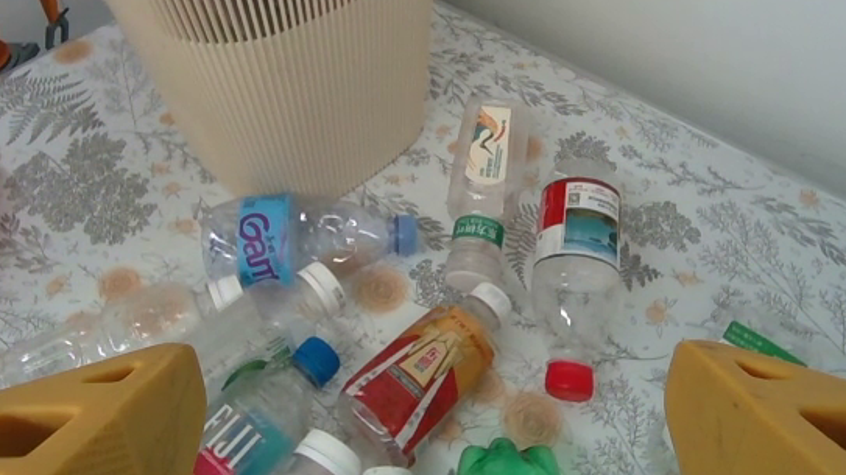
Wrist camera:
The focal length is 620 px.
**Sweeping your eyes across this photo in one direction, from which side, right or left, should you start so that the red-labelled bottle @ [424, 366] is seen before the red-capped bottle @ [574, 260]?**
left

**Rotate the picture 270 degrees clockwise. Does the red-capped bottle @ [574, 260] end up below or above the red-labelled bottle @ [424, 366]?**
above

